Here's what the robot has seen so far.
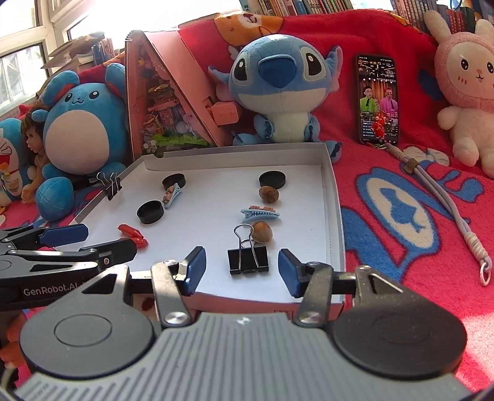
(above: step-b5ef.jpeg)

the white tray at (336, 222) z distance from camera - 0.180m.
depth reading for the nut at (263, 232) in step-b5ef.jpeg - 0.205m.
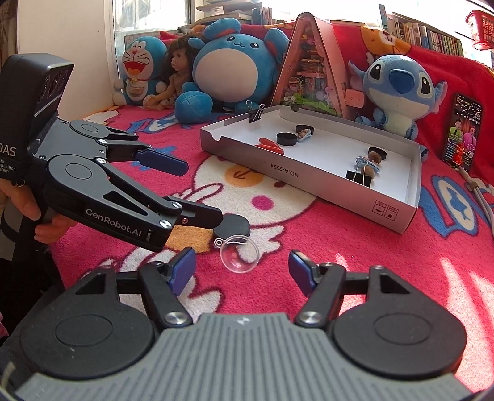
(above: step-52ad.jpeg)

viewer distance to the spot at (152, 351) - 0.041m.
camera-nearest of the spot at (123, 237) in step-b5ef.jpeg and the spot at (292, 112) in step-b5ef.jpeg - The spot at (123, 237) in step-b5ef.jpeg.
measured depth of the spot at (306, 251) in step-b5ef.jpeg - 0.195m.
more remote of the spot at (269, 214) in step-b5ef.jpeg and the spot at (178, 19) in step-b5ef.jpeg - The spot at (178, 19) in step-b5ef.jpeg.
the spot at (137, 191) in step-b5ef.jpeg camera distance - 0.326m.
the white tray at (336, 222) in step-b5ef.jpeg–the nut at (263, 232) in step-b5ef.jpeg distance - 0.066m.
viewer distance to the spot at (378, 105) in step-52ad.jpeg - 0.356m.
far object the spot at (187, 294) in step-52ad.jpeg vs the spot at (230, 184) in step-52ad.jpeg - The spot at (230, 184) in step-52ad.jpeg.
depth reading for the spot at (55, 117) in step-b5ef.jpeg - 0.299m.
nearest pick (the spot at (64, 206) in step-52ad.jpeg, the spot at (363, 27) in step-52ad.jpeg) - The spot at (64, 206) in step-52ad.jpeg.
